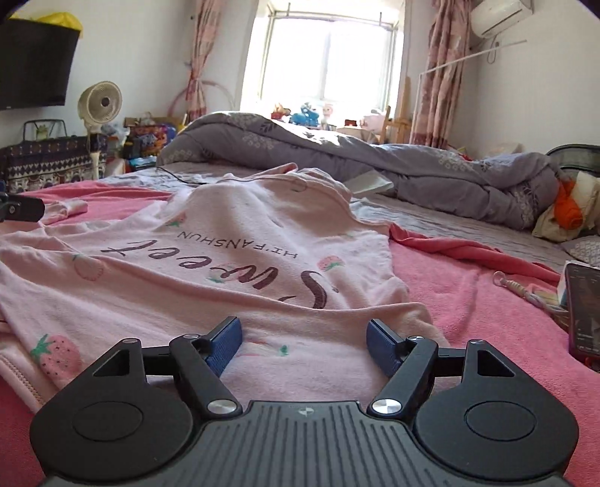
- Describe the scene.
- A light pink garment with strawberry prints and dark lettering is spread on a bed over darker pink fabric, with a black gripper in front of it. A rumpled grey duvet lies further back, and a phone is at the right edge. Behind the bed are a bright window with patterned curtains, a fan, a wall-mounted screen and an air conditioner.
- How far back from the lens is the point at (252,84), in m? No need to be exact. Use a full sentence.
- In this image, the depth of the point at (252,84) is roughly 2.5 m.
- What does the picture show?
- It shows a bedroom seen from a gripper's camera, with a pink strawberry-print garment laid out on the bed.
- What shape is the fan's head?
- The fan's head is round.
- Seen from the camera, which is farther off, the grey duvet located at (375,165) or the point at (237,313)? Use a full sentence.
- Comparing how far the grey duvet located at (375,165) and the point at (237,313) are from the camera, the farther is the grey duvet located at (375,165).
